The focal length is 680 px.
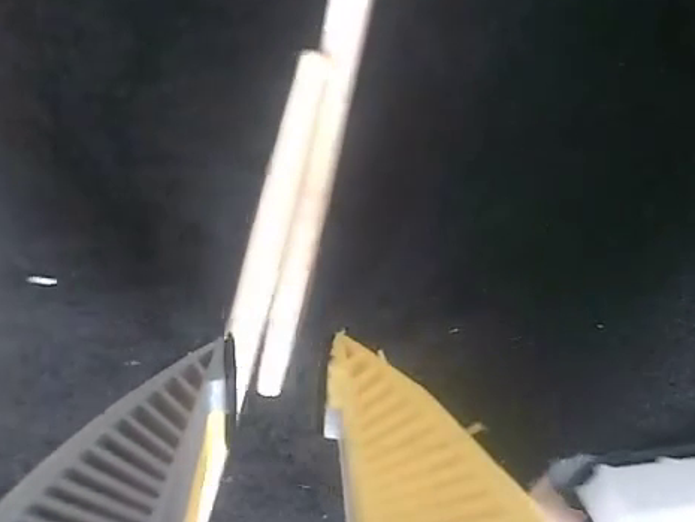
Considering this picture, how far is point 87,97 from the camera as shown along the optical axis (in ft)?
0.361

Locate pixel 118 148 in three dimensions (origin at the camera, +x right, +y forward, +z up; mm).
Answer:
(-39, 115, 19)

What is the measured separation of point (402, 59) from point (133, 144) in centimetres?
4.8

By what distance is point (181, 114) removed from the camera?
0.113 m

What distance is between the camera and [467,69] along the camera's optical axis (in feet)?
0.383

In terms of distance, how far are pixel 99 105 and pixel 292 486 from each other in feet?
0.313

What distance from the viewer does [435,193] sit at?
127mm

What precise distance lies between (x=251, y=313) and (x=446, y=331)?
0.132ft

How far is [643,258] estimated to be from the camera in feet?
0.459

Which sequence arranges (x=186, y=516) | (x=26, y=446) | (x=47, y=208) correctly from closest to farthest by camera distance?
(x=186, y=516) → (x=47, y=208) → (x=26, y=446)

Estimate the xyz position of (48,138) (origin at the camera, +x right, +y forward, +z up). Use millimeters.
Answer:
(-50, 112, 21)

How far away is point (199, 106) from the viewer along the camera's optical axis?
11.3 centimetres

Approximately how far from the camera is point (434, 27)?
0.113 meters

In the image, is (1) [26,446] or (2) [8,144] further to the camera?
(1) [26,446]

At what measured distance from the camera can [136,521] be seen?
8.4 centimetres

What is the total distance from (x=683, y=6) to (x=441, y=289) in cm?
6.3

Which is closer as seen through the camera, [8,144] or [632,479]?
[8,144]

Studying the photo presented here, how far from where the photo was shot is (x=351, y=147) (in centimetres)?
12.0

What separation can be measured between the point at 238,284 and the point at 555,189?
0.205 feet

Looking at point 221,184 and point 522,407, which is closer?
point 221,184

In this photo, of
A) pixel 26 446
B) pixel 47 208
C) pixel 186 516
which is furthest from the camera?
pixel 26 446

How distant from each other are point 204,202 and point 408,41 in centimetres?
4.5

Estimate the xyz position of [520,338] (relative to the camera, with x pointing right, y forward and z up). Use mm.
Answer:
(36, 146, -16)
